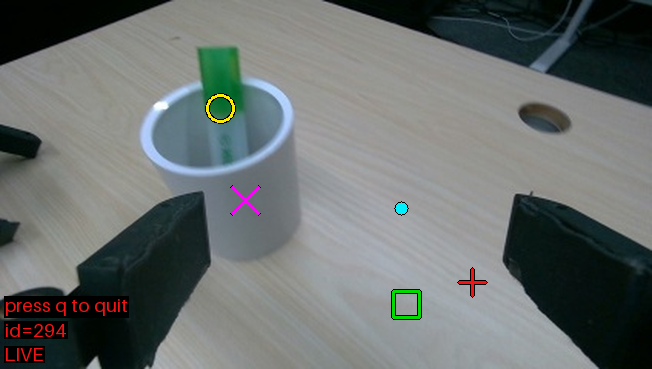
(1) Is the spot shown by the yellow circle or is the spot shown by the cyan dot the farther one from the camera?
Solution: the spot shown by the cyan dot
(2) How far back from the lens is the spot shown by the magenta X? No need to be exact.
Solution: 0.19 m
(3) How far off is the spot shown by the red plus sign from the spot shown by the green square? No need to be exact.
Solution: 0.05 m
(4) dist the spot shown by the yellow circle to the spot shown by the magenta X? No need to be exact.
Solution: 0.07 m
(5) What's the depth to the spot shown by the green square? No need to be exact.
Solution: 0.22 m
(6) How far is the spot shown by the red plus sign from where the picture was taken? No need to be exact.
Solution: 0.23 m
